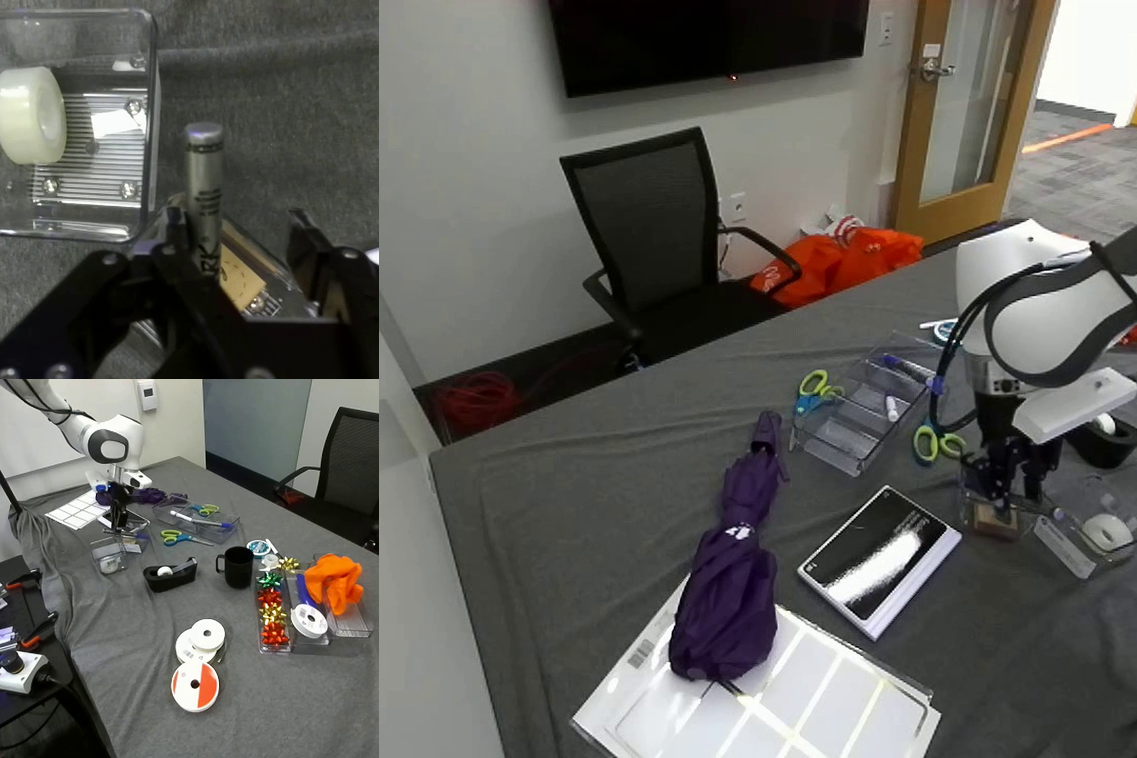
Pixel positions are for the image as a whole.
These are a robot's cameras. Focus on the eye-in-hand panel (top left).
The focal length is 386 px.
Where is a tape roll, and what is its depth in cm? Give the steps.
Pixel: (30, 116)
Opposite edges: (26, 67), (32, 163)
Span in the image = √((32 - 26)² + (163 - 67)²) = 96 px
Real span ≈ 5.1 cm
Distance from the camera = focal length · real span / span in the image = 386 · 5.1 / 96 = 20.5 cm
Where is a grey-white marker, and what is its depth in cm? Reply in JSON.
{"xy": [205, 173], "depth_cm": 14.4}
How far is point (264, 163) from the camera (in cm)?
24.2
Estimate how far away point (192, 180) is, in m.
0.147
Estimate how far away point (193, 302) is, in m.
0.093
